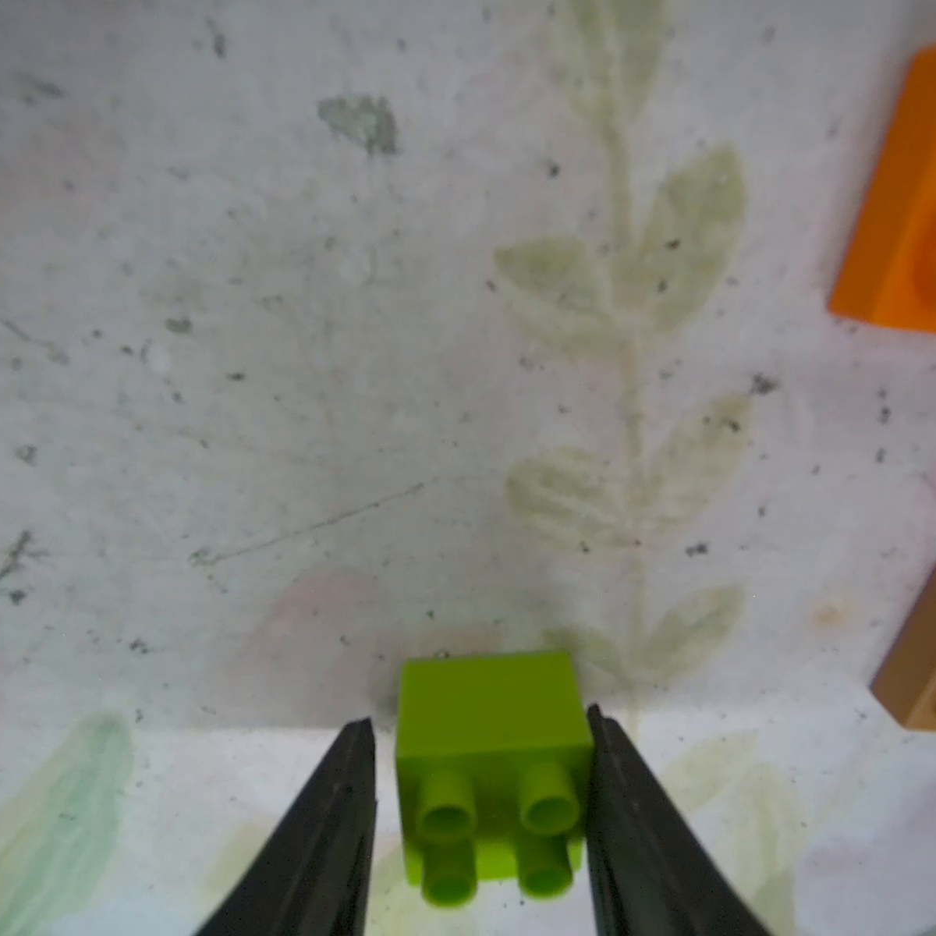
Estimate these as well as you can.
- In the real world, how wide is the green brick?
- Roughly 30 millimetres.
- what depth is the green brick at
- Roughly 84 millimetres.
